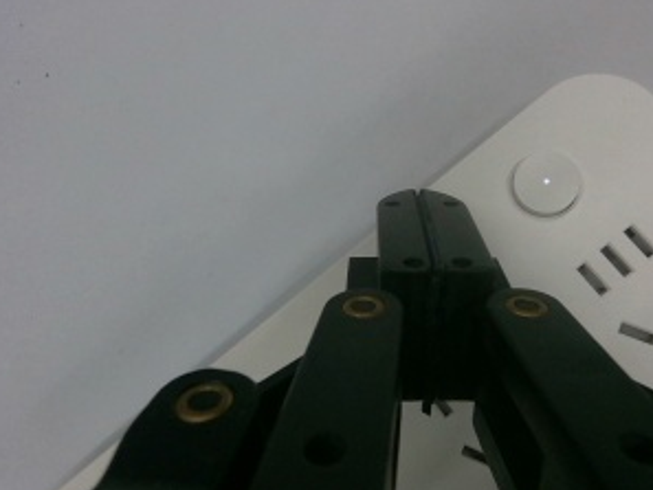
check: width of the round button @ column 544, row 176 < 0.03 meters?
yes

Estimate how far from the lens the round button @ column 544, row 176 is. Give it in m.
0.107

